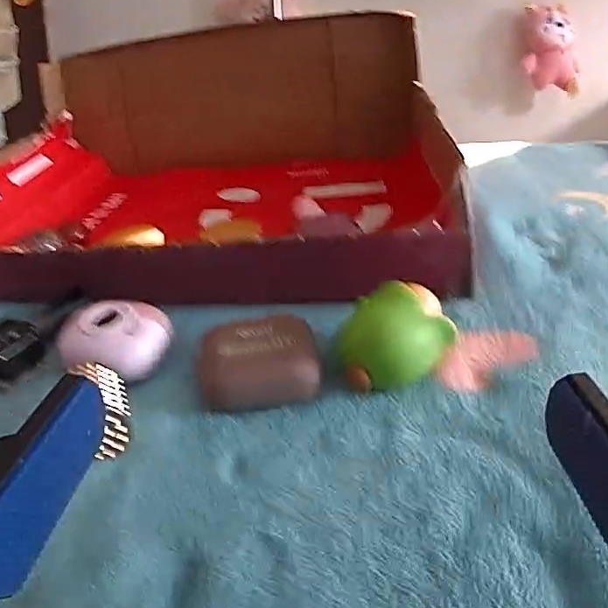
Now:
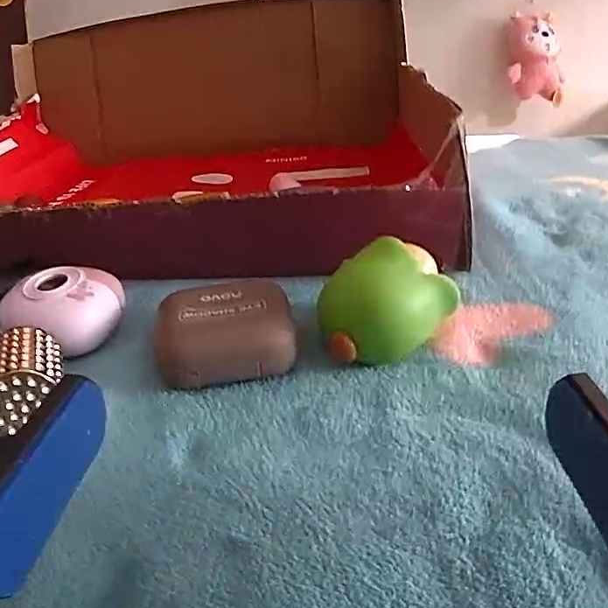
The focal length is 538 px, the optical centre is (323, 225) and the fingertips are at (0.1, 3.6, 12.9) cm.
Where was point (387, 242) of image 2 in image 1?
[395, 287]
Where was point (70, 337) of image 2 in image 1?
[126, 368]
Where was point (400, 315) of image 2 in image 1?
[406, 352]
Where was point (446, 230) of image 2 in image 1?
[450, 266]
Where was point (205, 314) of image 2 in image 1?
[243, 350]
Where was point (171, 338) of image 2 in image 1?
[215, 371]
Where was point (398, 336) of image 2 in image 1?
[404, 369]
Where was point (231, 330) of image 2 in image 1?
[265, 364]
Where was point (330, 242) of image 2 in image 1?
[348, 277]
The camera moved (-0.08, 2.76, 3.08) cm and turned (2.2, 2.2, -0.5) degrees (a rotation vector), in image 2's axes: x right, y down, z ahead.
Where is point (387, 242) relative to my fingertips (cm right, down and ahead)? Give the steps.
In image 1: (395, 287)
Lens distortion: small
Corrected for the turn = (395, 287) rotated by (-2.2, -2.2, 0.5) degrees = (374, 308)
Disparity in y = 308 - 242 = 66 px
Pixels from centre = 308 - 225 = 83 px
Depth = (focal length * move down - pixels from centre * move ahead) / disparity = (538 * 2.76 - 83 * 3.08) / 66 = (1484.88 - 255.64) / 66 = 1229.24 / 66 = 18.6 cm
Right of the camera = (x - centre x) * depth / focal length = (387 - 323) * 18.6 / 538 = 2.2 cm
Down from the camera = (y - centre y) * depth / focal length = (242 - 225) * 18.6 / 538 = 0.6 cm
Offset = (right, down, depth) - fingertips = (2.2, 0.6, 18.6) - (0.1, 3.6, 12.9) = (2.1, -3.0, 5.7) cm
If I closed now, would that point be between the fingertips? no
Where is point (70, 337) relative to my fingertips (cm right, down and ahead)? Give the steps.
In image 1: (126, 368)
Lens distortion: large, but it has little effect on this depth
Corrected for the turn = (126, 368) rotated by (-2.2, -2.2, 0.5) degrees = (99, 391)
Disparity in y = 391 - 337 = 54 px
Pixels from centre = 391 - 225 = 166 px
Depth = (focal length * move down - pixels from centre * move ahead) / disparity = (538 * 2.76 - 166 * 3.08) / 54 = (1484.88 - 511.28) / 54 = 973.6 / 54 = 18.0 cm
Right of the camera: about -9.4 cm
Down from the camera: about 4.1 cm
Offset = (right, down, depth) - fingertips = (-9.4, 4.1, 18.0) - (0.1, 3.6, 12.9) = (-9.5, 0.5, 5.1) cm
If I closed now, would that point be between the fingertips? no
